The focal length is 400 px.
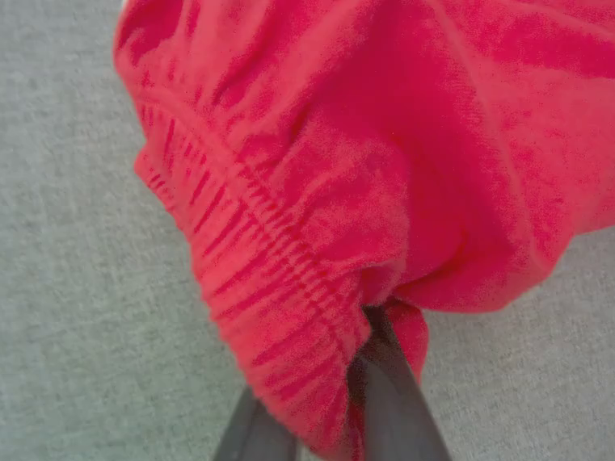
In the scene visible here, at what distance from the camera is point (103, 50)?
135 millimetres

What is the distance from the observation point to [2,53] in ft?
0.43

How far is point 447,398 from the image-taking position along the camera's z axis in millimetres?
135

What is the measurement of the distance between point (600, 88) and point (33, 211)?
0.681 ft

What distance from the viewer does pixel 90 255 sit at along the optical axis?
12.3 cm

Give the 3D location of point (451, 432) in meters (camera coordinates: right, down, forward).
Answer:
(0.052, 0.073, 0.134)

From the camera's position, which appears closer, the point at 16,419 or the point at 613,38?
the point at 16,419

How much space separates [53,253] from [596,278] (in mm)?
200

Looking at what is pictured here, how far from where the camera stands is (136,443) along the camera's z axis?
0.384 feet

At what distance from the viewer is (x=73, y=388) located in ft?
0.38

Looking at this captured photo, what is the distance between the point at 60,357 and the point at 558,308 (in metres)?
0.17

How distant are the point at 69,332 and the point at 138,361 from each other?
0.82 inches

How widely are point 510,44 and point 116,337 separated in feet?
0.58

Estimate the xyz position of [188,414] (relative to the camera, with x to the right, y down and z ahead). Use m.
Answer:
(-0.036, 0.056, 0.121)

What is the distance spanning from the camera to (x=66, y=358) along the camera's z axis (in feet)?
0.38

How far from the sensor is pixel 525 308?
0.15 metres

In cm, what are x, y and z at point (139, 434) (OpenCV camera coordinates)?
(-5.0, 6.1, 11.8)

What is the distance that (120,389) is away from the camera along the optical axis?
118 millimetres

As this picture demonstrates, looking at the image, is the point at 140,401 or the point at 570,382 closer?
the point at 140,401

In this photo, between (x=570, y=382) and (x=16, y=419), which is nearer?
(x=16, y=419)
